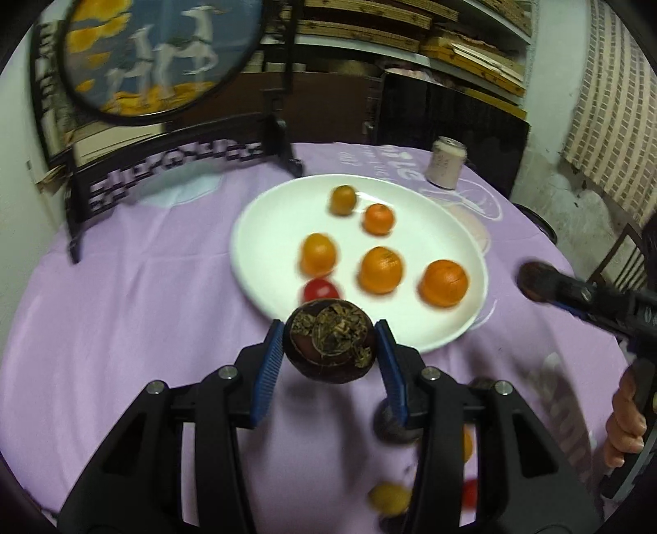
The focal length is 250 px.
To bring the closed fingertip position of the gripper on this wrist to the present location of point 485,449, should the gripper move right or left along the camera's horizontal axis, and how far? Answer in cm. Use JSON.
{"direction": "right", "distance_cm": 4.6}

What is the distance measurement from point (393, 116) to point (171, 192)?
0.926m

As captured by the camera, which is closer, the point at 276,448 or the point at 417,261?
the point at 276,448

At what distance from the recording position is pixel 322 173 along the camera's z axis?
409mm

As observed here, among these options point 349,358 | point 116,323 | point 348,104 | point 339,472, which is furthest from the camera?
point 348,104

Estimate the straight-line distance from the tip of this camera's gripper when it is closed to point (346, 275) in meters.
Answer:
0.114

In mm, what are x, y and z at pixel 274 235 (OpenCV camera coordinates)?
(-57, -26, 262)

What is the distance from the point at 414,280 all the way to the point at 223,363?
190 mm

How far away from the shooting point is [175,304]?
19.6cm

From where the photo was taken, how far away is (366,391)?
0.164 m

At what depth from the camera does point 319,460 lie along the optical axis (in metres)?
0.125

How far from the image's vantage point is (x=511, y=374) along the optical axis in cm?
17.4

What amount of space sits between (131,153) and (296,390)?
36.2 cm

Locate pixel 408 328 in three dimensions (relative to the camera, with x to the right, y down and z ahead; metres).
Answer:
(0.068, 0.058, 0.201)

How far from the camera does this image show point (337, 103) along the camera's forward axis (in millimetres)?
910

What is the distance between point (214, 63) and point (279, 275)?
0.306m

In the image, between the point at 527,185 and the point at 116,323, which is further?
the point at 527,185

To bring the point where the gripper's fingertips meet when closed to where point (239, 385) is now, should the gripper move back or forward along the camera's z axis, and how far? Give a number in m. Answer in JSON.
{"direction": "back", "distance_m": 0.060}

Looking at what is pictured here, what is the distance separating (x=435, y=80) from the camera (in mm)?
938

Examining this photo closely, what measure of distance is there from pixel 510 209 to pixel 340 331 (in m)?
0.486

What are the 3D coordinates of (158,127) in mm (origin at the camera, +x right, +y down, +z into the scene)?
(-688, -537, 746)

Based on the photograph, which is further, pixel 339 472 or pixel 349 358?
pixel 339 472

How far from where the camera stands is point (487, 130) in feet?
3.167

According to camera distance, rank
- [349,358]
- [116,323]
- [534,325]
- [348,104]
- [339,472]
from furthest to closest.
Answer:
[348,104]
[534,325]
[116,323]
[339,472]
[349,358]

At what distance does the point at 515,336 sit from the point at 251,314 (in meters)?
0.264

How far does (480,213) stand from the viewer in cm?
37.6

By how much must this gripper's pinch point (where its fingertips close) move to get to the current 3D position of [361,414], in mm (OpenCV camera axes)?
(23, 72, 21)
